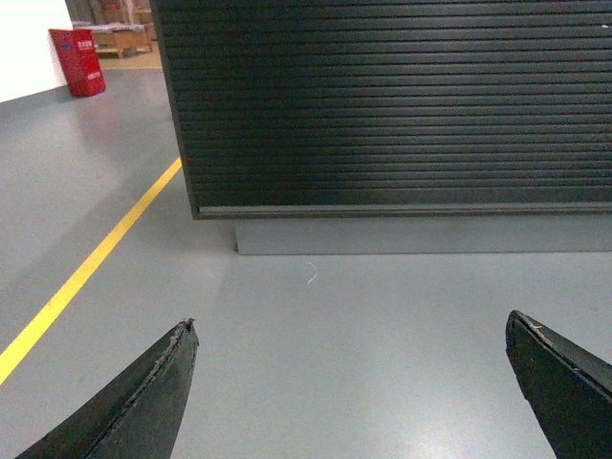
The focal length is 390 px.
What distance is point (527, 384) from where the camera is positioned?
0.09 m

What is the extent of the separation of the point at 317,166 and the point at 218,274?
1.333 ft

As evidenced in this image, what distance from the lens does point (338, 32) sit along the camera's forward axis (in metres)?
0.79

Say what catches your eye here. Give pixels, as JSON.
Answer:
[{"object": "red box", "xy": [79, 62]}]

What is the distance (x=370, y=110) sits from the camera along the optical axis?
34.05 inches

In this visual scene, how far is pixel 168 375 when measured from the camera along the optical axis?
0.08 m

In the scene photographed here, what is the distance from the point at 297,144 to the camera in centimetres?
90.7

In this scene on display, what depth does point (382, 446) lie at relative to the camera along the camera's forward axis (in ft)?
2.12

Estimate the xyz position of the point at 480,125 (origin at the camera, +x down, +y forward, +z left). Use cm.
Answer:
(-25.5, 87.8, -38.0)

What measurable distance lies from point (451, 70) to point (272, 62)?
0.39 metres

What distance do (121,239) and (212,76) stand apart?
663 millimetres

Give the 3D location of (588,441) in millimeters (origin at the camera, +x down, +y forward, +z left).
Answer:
(40, 74, -53)

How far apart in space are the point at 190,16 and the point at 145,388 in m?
0.88

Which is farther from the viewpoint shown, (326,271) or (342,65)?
(326,271)

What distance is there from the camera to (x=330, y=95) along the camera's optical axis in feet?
2.79

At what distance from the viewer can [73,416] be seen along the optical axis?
0.222ft

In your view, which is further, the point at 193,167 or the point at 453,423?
the point at 193,167
